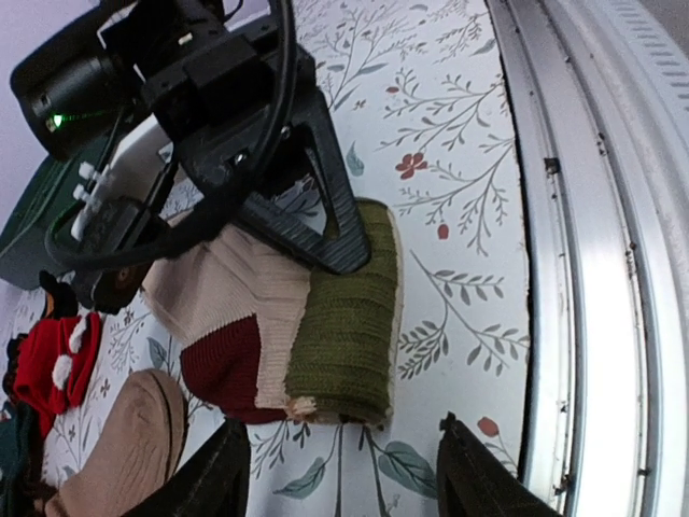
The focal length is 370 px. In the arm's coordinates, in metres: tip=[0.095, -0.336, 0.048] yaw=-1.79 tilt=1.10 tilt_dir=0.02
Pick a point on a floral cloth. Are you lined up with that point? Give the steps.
Floral cloth: at (410, 72)
Where the gripper would land, going straight down: (390, 446)
Error right in the picture ≈ 0.037 m
Error up in the picture ≈ 0.233 m
Picture right, in the arm's axes = (cos(yaw), sin(yaw)) = (cos(-1.79), sin(-1.79)) = (-0.217, -0.976)
Picture up, in the arm's axes = (-sin(yaw), cos(yaw)) = (0.976, -0.217)
Move = error right × picture right + error up × picture up = 0.037 × (-0.217, -0.976) + 0.233 × (0.976, -0.217) = (0.219, -0.087) m
Target = tip + move = (0.095, -0.336) + (0.219, -0.087) = (0.314, -0.423) m
Length of the move = √(0.219² + (-0.087)²) = 0.236 m
Lined up (within 0.02 m)? 0.236 ≥ 0.02, so no
